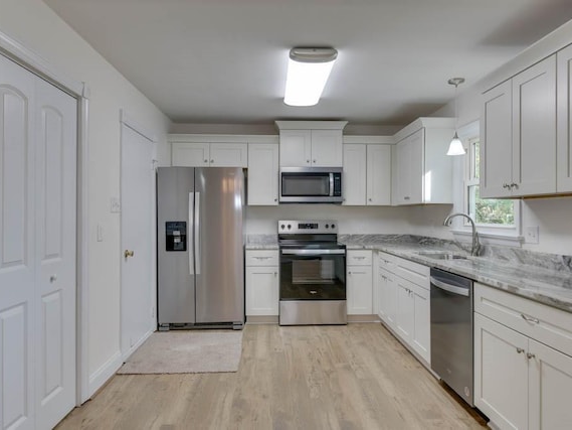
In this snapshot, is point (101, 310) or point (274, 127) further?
point (274, 127)

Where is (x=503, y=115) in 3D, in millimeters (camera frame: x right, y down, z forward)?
(1372, -629, 2243)

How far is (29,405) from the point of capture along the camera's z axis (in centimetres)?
180

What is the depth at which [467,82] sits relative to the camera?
3.06 m

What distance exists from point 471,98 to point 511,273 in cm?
180

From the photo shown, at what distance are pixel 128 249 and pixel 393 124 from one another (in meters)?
3.47

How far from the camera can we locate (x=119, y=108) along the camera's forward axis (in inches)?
110

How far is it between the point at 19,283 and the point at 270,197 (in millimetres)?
2801

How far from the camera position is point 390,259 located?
141 inches

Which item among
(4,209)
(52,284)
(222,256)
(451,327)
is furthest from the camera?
(222,256)

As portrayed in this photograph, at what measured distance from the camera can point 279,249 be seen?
154 inches

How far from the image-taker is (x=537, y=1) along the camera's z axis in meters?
1.89

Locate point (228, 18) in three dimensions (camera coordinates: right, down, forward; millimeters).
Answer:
(-334, -1141, 2047)

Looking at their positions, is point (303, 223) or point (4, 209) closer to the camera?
point (4, 209)

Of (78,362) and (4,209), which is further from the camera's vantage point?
(78,362)

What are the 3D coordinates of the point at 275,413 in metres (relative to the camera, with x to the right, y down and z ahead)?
(-0.06, 1.24, 2.21)

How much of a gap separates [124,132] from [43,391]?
74.7 inches

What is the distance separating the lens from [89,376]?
2.37 meters

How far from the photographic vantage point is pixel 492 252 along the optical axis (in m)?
2.87

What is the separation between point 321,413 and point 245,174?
9.22ft

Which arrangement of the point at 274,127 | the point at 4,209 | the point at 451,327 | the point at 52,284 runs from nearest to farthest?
the point at 4,209 → the point at 52,284 → the point at 451,327 → the point at 274,127

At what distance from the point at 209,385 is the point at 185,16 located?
244cm

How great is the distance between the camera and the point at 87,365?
2.31 meters
